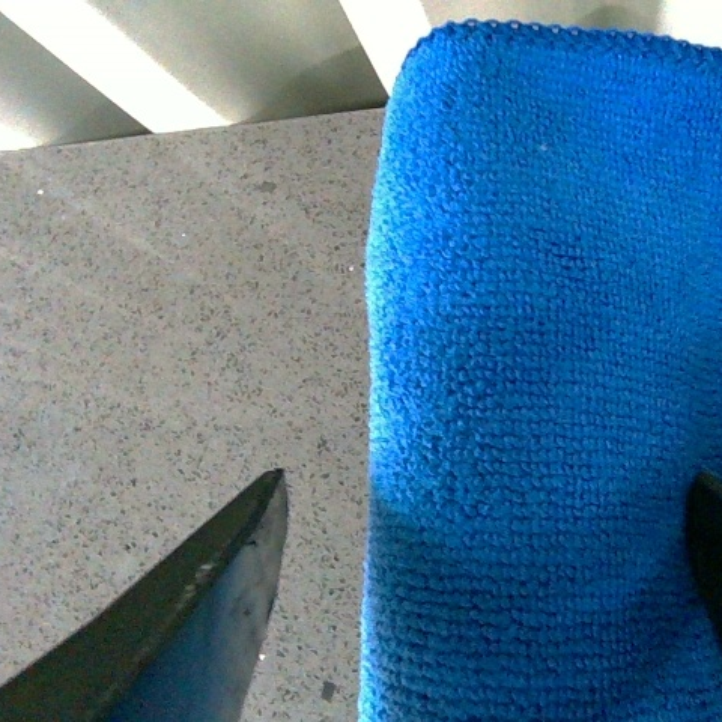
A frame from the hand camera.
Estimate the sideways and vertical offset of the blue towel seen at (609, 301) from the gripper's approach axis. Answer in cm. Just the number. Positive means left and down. -2, -3
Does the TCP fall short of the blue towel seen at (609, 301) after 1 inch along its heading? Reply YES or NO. NO
